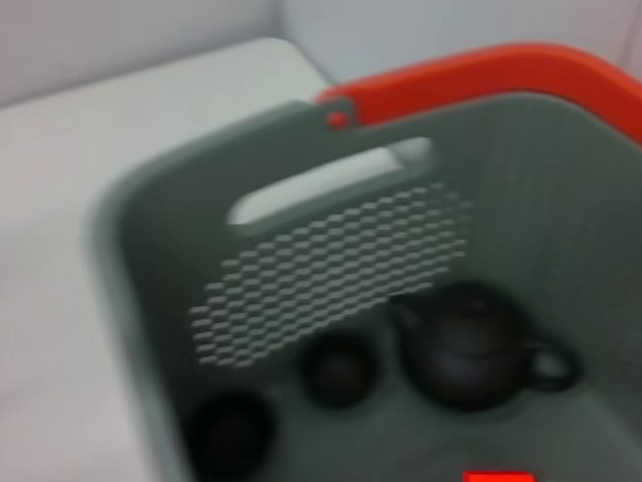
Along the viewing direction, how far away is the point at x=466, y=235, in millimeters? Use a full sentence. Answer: Looking through the camera, the point at x=466, y=235 is about 474 millimeters away.
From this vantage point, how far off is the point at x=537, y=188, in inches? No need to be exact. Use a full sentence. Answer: Seen from the camera, the point at x=537, y=188 lies at a depth of 17 inches.
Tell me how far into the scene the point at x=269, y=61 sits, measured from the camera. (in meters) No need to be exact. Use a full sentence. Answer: The distance from the camera to the point at x=269, y=61 is 0.73 meters.
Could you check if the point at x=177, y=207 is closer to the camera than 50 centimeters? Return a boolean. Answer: True
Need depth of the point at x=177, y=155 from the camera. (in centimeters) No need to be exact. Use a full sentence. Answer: Relative to the camera, the point at x=177, y=155 sits at a depth of 34 centimeters.
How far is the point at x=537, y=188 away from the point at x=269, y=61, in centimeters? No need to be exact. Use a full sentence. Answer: Measured in 3D, the distance from the point at x=537, y=188 to the point at x=269, y=61 is 37 centimeters.
